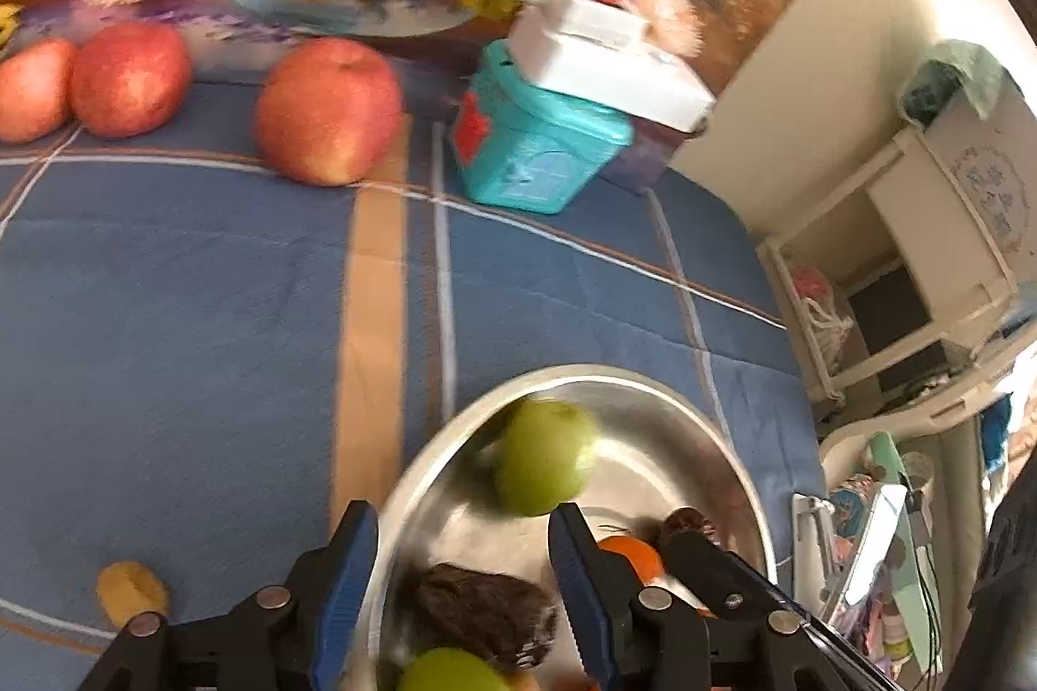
camera range to the steel bowl at pixel 632,382: 19.4 cm
the green fruit at pixel 543,456 width (real): 3.4 cm
which farther the green fruit at pixel 543,456 vs the teal house box at pixel 539,149: the teal house box
distance the teal house box at pixel 539,149 to the small yellow fruit at pixel 133,592: 25.7 cm
